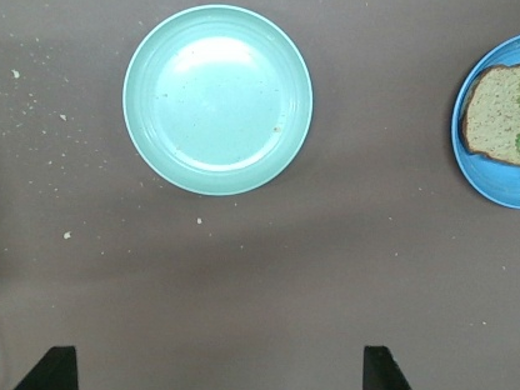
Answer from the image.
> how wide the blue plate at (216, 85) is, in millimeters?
199 millimetres
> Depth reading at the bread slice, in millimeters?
530 millimetres
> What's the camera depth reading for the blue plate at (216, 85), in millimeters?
522 millimetres
